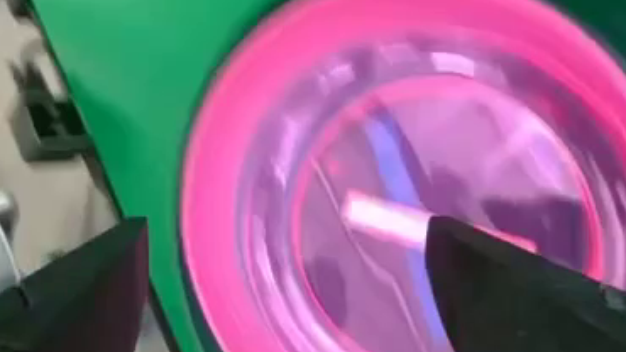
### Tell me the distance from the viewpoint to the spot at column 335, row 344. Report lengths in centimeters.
24.5 centimeters

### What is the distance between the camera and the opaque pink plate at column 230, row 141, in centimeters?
26.3 centimeters

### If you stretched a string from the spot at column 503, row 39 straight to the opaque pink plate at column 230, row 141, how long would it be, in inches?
5.0 inches

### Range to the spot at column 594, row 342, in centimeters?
7.0 centimeters

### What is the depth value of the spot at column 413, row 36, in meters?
0.217 meters

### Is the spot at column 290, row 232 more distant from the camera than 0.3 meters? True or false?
false

